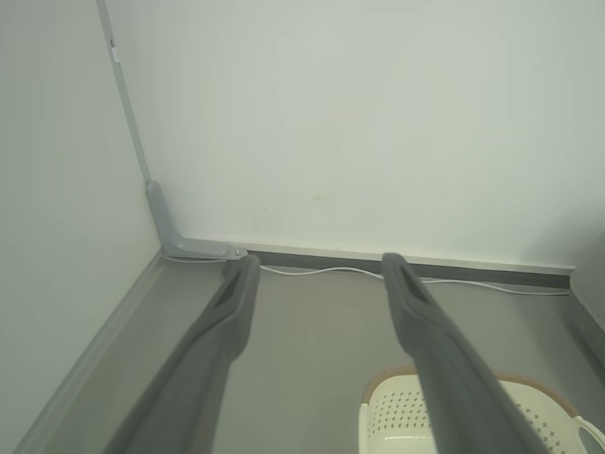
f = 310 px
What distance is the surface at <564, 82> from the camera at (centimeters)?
53.4 centimeters.
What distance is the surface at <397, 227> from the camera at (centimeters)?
76.5 centimeters.
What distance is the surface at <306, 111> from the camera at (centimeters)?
63.2 centimeters.
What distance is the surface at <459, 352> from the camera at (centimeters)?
6.5 centimeters.
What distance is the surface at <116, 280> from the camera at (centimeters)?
64.2 centimeters.
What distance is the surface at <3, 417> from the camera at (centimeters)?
40.6 centimeters.
